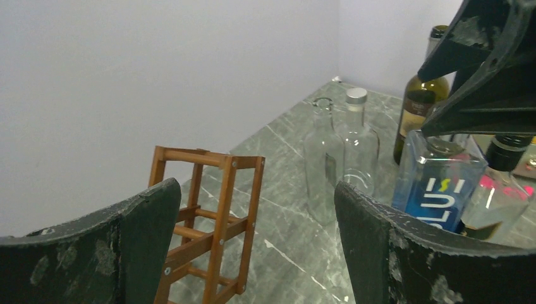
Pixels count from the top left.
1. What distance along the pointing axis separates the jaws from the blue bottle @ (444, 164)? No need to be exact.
7 centimetres
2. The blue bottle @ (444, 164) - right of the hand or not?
yes
